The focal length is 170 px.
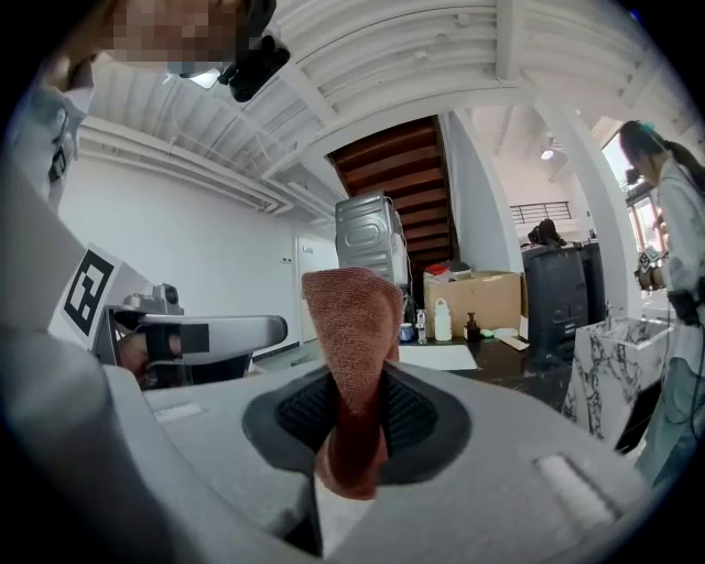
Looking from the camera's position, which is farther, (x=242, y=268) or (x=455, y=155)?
(x=242, y=268)

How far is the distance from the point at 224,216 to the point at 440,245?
3291 millimetres

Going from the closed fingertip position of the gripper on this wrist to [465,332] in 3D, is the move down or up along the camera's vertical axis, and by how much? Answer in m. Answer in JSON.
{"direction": "down", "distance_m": 0.231}

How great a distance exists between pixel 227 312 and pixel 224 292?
0.840ft

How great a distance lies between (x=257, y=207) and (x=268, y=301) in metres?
1.446

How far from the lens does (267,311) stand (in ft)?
7.568

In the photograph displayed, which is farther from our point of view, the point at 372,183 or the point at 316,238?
the point at 316,238

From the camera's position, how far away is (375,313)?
9.5cm

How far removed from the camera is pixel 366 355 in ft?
0.279

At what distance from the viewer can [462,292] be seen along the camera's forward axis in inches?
32.01

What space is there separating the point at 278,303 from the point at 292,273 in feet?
1.986

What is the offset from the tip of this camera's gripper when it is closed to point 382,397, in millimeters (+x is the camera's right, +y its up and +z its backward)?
(23, -21, 18)

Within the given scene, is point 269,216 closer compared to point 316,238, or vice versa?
point 269,216

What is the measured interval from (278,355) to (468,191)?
3.291 metres

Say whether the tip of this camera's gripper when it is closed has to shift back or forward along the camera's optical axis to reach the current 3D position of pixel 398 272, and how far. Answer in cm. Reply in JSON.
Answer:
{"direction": "forward", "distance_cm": 117.9}

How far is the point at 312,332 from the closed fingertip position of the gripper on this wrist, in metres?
3.244

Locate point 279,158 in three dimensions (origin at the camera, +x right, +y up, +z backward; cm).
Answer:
(-97.3, 149.1, -171.6)

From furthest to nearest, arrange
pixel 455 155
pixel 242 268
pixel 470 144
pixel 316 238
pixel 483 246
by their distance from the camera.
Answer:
pixel 316 238 → pixel 242 268 → pixel 455 155 → pixel 483 246 → pixel 470 144

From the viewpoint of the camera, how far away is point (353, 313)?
9.1cm

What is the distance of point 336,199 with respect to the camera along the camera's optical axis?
271.9cm

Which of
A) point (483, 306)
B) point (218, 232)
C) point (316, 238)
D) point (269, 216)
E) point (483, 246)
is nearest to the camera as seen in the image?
point (483, 306)

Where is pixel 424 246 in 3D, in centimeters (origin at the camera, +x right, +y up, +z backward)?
(115.7, 52.3, -269.9)

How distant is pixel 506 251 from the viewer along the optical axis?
90.2cm

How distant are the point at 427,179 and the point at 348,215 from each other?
3.946 feet

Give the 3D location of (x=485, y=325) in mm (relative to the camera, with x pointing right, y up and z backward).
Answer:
(701, -267, -758)

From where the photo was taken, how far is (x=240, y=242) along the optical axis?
2.051 metres

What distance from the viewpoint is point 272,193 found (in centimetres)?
205.2
